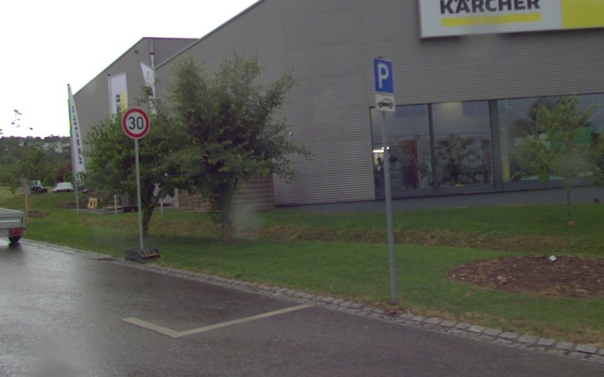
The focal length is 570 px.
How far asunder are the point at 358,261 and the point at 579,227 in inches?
299

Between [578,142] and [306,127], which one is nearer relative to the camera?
[578,142]

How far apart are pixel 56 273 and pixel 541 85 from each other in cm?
1625

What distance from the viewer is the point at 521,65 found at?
1923cm

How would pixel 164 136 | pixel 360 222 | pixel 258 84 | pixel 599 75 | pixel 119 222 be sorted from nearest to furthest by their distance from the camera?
1. pixel 164 136
2. pixel 258 84
3. pixel 360 222
4. pixel 599 75
5. pixel 119 222

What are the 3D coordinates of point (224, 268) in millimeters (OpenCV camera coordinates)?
(-1331, 1333, 9728)

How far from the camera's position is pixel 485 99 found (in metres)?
19.1

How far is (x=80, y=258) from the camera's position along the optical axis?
11.9 meters

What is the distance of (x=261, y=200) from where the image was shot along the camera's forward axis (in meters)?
20.1

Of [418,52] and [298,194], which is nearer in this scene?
[418,52]

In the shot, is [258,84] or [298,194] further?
[298,194]

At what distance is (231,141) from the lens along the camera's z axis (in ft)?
41.6

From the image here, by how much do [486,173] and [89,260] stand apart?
44.3 feet

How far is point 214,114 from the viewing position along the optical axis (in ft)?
38.9

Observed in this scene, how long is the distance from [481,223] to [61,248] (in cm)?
1083

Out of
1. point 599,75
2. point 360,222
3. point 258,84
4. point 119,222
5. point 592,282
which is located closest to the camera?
point 592,282

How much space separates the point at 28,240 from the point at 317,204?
29.5 ft

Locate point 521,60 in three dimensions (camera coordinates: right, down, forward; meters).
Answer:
(7.44, -4.24, 19.23)

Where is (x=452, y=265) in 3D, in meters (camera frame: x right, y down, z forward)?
(2.53, 1.27, 9.59)

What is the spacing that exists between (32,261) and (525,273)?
9460 millimetres

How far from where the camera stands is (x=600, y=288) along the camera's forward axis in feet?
24.7

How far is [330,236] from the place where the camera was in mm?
15475

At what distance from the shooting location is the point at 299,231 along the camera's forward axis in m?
16.2
